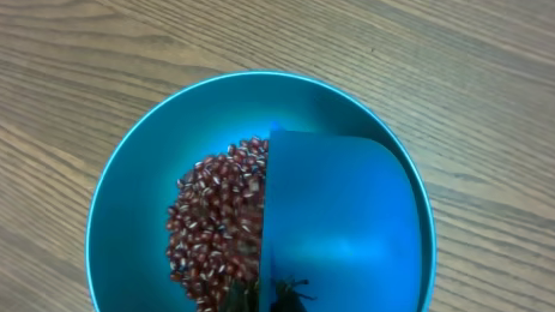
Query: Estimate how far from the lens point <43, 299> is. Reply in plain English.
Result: 28.8 cm or so.
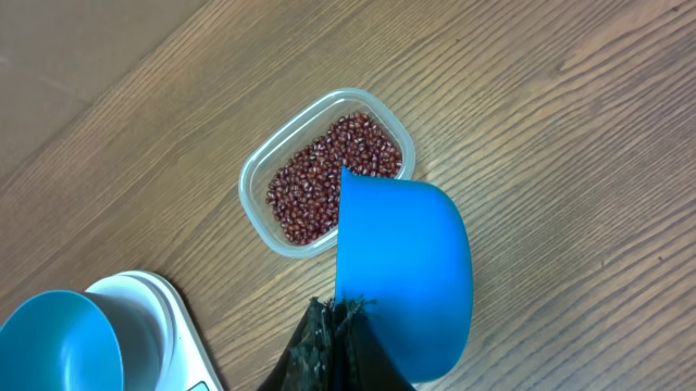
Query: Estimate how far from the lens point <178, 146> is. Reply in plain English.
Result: 45.0 cm or so.
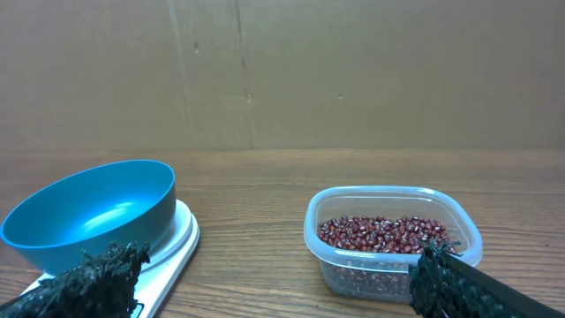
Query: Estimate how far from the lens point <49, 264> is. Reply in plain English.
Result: 25.3 cm or so.
